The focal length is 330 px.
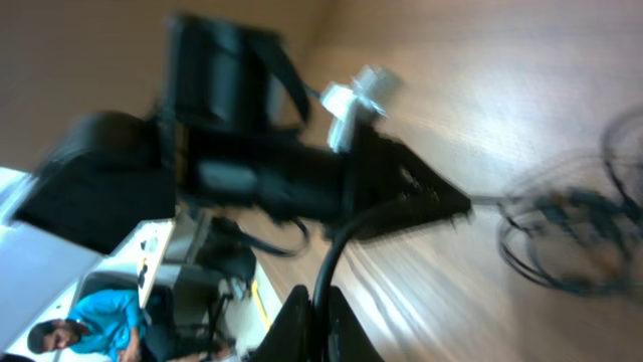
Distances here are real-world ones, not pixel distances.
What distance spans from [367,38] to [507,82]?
317mm

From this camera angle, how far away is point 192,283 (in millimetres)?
2561

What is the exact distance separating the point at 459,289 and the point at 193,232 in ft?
7.428

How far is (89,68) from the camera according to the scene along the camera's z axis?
2.100 ft

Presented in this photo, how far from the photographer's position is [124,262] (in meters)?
2.226

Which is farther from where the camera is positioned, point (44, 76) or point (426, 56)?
point (44, 76)

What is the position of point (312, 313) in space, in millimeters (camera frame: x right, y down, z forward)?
(-1, 33, 80)

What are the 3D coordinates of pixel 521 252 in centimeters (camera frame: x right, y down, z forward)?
(20.9, 7.4, 33.1)

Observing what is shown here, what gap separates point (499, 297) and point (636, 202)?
145 millimetres

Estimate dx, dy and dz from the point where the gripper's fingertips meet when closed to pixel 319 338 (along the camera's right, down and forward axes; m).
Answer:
(0.001, 0.004, -0.015)

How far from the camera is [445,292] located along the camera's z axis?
38.6 centimetres

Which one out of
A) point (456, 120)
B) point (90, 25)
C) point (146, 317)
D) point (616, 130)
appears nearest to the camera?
point (616, 130)

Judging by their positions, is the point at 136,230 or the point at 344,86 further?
the point at 344,86

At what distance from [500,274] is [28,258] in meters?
0.393

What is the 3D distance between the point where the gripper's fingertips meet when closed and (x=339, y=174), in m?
0.124

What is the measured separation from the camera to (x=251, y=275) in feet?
7.708

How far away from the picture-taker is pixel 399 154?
0.726 ft

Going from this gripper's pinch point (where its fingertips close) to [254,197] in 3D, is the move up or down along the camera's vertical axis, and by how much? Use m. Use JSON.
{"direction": "up", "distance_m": 0.024}

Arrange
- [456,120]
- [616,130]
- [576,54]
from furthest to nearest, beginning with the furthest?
[456,120] → [576,54] → [616,130]

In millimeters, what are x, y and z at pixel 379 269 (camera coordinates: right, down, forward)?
(89, 130, 473)

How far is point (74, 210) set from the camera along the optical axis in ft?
0.566

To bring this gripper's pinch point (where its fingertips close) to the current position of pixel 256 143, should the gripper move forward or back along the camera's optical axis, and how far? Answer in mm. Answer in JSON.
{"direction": "forward", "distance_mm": 113}

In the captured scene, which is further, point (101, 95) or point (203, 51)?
point (101, 95)

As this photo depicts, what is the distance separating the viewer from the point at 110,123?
189mm

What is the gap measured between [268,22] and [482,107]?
0.546m

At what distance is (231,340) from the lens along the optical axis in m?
2.371

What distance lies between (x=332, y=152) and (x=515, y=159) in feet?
0.816
